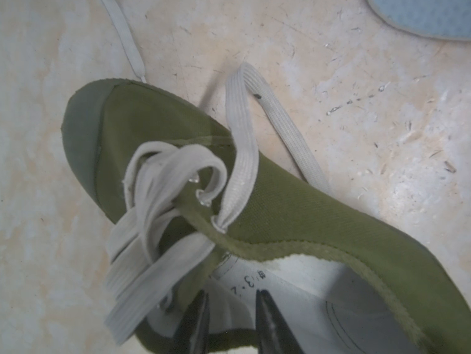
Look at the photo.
### vertical gripper-frame offset to the olive-green canvas shoe near (276, 207)?
a) up 4.3 cm
b) down 4.3 cm
a) up 4.3 cm

### teleop check: sideways distance from claw to the olive-green canvas shoe near (276, 207)?
right 1.9 cm

### Estimate the distance between the camera and the olive-green canvas shoe near (276, 207).
a) 8.0 cm
b) 4.6 cm
c) 13.9 cm
a) 8.0 cm

